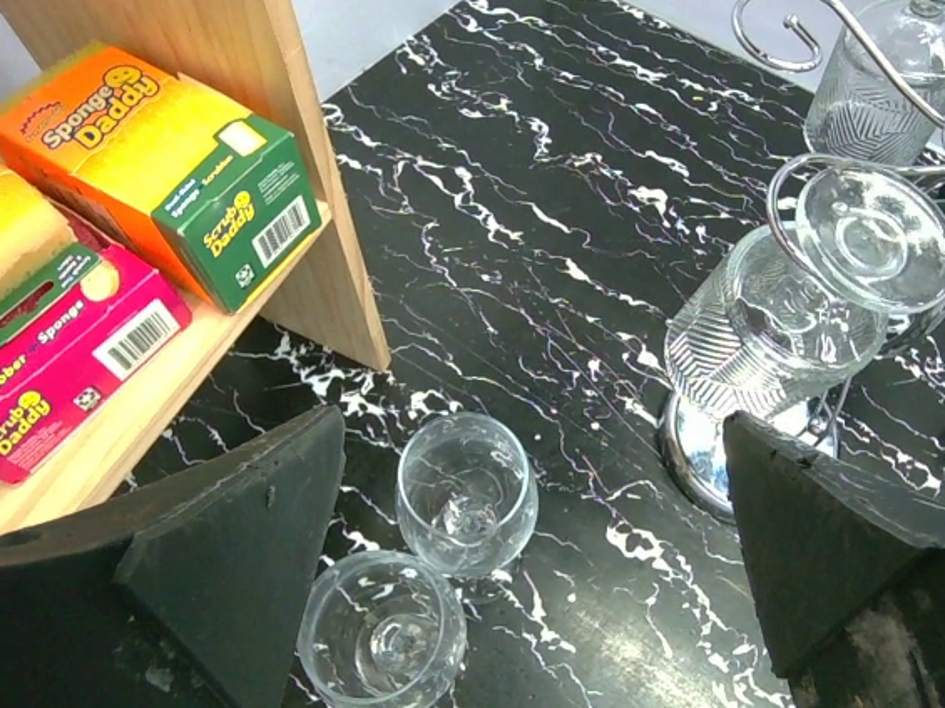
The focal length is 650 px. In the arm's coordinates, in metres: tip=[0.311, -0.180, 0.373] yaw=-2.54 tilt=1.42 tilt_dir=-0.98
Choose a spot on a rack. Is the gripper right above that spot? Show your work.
Rack: pixel (198, 5)
Spot straight below the gripper: (510, 640)
Error right in the picture: about -0.145 m
Error up in the picture: about 0.208 m
Picture right, in the arm's axes = (cos(yaw), sin(yaw)) = (cos(-2.54), sin(-2.54)) = (-0.824, -0.566)
Picture up, in the arm's axes = (-sin(yaw), cos(yaw)) = (0.566, -0.824)
Move = error right * picture right + error up * picture up = -0.145 * (-0.824, -0.566) + 0.208 * (0.566, -0.824) = (0.237, -0.089) m
Target = tip + move = (0.311, -0.180) + (0.237, -0.089) = (0.548, -0.269) m
Distance to move = sqrt(0.237^2 + (-0.089)^2) = 0.253 m
Lined up (within 0.02 m)? 0.253 >= 0.02, so no
